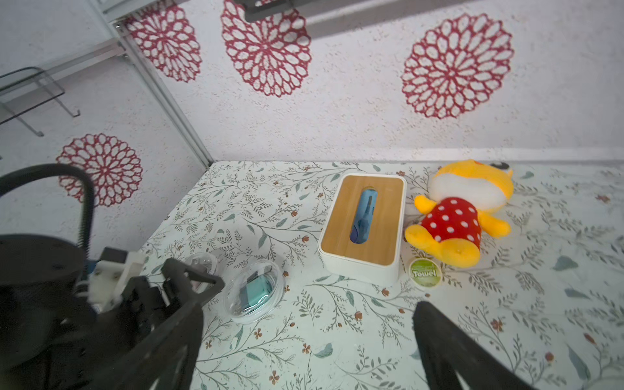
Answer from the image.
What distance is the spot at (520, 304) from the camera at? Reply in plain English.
Relative to the camera, the spot at (520, 304) sits at a depth of 11.3 inches.
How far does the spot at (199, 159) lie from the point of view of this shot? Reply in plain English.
The camera sees the spot at (199, 159) at a depth of 31.3 inches.
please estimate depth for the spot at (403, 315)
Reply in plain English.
In camera coordinates, the spot at (403, 315) has a depth of 12.4 inches.
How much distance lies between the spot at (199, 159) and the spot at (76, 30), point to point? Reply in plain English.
Between the spot at (199, 159) and the spot at (76, 30), the distance is 15.8 inches.
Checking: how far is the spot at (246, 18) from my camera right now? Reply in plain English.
From the viewpoint of this photo, the spot at (246, 18) is 13.9 inches away.
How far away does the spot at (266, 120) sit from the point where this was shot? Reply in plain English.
The camera sees the spot at (266, 120) at a depth of 24.1 inches.
